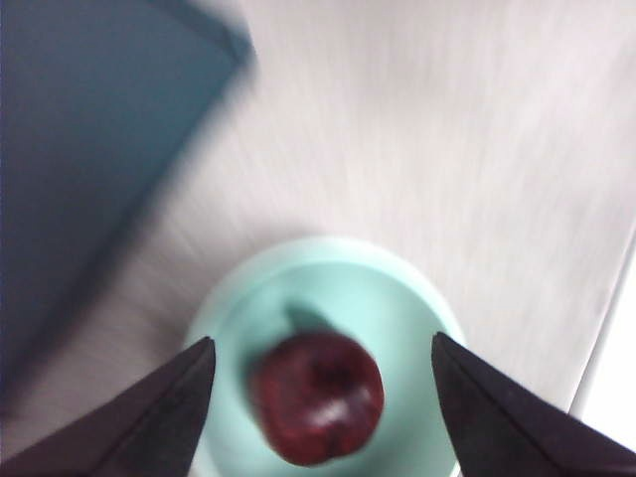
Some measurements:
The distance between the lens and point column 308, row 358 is 19.3 cm.
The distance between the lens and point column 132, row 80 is 26.0 cm.
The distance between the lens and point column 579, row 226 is 28.5 cm.
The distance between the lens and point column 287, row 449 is 19.0 cm.
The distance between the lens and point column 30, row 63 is 25.3 cm.
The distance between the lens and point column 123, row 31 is 26.5 cm.
